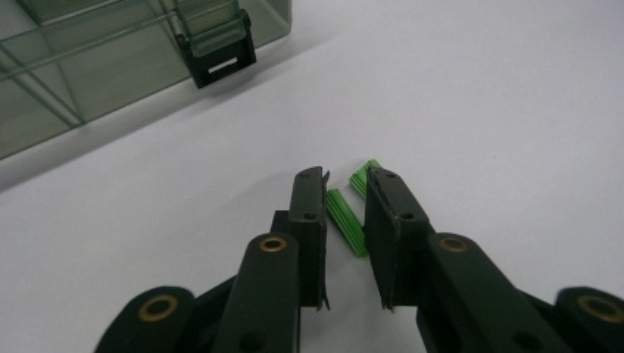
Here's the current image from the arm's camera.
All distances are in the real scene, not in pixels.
Question: What's the as-the-crow-flies distance from pixel x=403, y=15 to pixel x=234, y=272? Reply in plain English.
Answer: I'd say 14.2 centimeters.

Question: Which would the camera see as farther away: pixel x=403, y=15 or pixel x=39, y=53? Reply in plain English.
Answer: It would be pixel x=403, y=15.

Question: Report the depth value at pixel x=178, y=66. Reply in plain English.
Answer: Its depth is about 12.3 centimeters.

Question: What distance is pixel x=96, y=150 from the camera at? Reply in plain English.
Answer: 11.9 centimeters.

Question: What depth does the camera see pixel x=234, y=272 at? Reply in plain English.
Answer: It's 10.3 centimeters away.

Question: Quick one: depth of pixel x=380, y=224? Reply in plain English.
Answer: Maybe 7.9 centimeters.

Question: Need depth of pixel x=256, y=34 from the camera. Reply in plain English.
Answer: It's 13.3 centimeters away.

